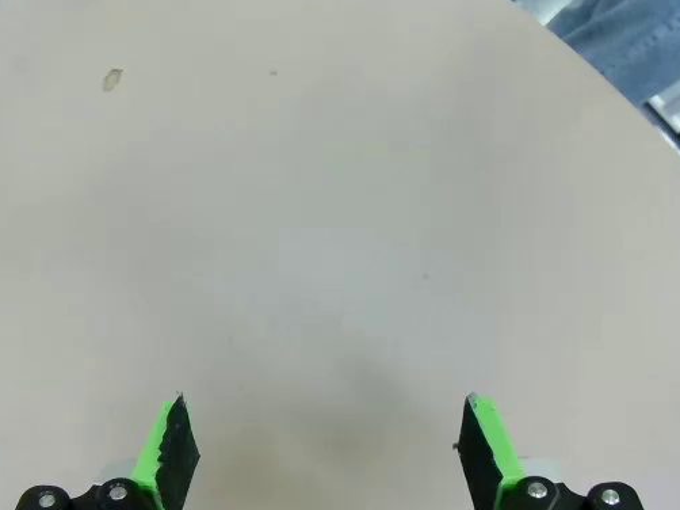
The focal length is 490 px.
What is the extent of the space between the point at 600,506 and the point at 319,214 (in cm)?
20.6

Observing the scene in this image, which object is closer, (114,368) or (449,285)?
(114,368)

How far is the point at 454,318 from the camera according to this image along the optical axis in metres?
0.265

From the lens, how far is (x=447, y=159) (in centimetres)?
28.3

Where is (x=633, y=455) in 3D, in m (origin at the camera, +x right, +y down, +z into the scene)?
(0.198, 0.132, 0.269)

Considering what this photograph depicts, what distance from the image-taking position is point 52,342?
0.738ft

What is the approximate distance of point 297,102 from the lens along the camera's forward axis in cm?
27.4

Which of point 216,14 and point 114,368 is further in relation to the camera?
point 216,14

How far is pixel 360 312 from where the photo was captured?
25.6 cm

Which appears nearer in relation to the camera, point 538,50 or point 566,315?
point 566,315

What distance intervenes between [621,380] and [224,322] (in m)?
0.249

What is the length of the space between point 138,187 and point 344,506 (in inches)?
7.97

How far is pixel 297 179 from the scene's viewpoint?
265 millimetres

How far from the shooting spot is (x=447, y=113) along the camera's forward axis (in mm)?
289

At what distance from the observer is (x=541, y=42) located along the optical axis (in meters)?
0.316

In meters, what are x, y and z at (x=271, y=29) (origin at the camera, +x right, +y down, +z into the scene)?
(-0.042, -0.140, 0.281)

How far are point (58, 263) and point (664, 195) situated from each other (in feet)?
1.327

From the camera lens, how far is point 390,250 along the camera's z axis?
266mm

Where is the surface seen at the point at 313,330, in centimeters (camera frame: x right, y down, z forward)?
(-1.4, 3.9, 25.1)

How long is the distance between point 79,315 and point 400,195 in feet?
0.612

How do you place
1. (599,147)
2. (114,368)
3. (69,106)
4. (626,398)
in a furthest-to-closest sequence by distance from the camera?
(599,147), (626,398), (69,106), (114,368)

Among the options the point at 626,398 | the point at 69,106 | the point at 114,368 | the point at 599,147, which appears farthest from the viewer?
the point at 599,147

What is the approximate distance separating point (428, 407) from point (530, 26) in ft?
0.902
